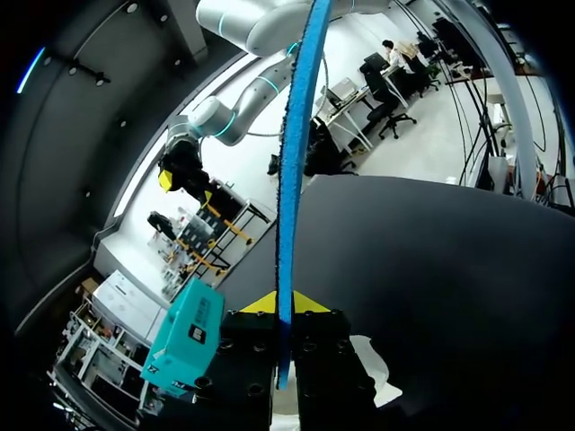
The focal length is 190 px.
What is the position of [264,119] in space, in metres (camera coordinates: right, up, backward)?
(-0.357, 1.676, -2.844)

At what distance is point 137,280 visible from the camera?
8.204 ft

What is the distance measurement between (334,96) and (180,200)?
3.052 m

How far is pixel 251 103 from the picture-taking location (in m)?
0.493

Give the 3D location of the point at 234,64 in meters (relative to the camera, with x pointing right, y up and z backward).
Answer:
(-0.834, 2.552, -2.238)

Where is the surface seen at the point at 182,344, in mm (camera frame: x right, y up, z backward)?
(-277, -334, -373)

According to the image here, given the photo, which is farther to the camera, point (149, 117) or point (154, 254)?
point (154, 254)

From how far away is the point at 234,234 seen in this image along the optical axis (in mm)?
3219

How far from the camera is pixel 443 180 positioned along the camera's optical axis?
1106 millimetres

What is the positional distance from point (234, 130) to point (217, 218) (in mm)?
2335

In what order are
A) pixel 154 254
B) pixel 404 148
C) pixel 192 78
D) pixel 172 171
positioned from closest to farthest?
pixel 172 171 < pixel 404 148 < pixel 192 78 < pixel 154 254

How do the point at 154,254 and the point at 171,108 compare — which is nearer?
the point at 171,108

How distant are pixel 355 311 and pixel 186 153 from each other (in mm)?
473

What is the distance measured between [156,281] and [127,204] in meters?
1.534

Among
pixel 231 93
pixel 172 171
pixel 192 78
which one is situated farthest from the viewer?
pixel 231 93

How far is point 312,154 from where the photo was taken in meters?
2.214

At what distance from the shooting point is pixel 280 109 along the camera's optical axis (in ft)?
9.316

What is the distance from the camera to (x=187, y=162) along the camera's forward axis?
38.1 centimetres

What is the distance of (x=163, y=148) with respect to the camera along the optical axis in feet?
8.548

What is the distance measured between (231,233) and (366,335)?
10.410ft

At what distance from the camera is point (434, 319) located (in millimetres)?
149

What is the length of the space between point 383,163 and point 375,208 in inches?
80.63

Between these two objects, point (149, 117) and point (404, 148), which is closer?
point (404, 148)
